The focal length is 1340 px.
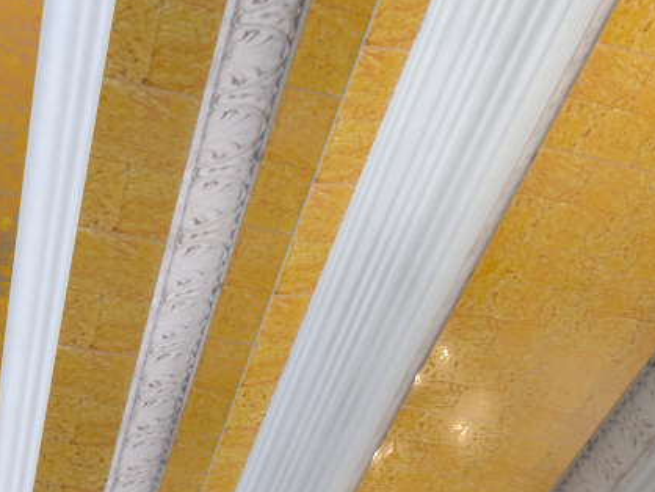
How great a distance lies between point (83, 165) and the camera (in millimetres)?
2438

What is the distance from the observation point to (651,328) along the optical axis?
17.3ft

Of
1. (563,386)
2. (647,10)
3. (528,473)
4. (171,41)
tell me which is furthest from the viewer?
(528,473)

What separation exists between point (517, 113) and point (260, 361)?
1.03 meters

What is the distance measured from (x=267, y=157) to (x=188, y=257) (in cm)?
33

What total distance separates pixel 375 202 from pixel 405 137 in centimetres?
26

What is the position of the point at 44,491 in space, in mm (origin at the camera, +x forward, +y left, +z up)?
(4016, 832, -720)

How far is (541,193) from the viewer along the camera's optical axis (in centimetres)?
475

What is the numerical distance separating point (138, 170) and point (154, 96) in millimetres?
209

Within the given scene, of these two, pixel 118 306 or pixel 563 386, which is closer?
pixel 118 306

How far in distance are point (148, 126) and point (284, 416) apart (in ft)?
6.62

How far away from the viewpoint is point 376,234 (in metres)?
4.15

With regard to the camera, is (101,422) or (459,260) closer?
(101,422)

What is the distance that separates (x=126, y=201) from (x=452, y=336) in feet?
7.86

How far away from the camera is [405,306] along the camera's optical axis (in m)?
4.43

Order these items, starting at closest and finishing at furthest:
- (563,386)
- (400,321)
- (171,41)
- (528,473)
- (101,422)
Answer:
(171,41)
(101,422)
(400,321)
(563,386)
(528,473)

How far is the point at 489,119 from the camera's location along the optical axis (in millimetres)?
3850

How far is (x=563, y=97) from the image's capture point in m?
4.40

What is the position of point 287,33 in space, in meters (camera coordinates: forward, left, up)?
(2.92, 0.07, 0.42)

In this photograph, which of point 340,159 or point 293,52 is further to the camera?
point 340,159

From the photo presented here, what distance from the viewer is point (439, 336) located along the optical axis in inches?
209

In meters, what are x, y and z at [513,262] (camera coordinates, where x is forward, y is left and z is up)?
(5.00, -0.68, -0.06)

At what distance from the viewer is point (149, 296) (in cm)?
338
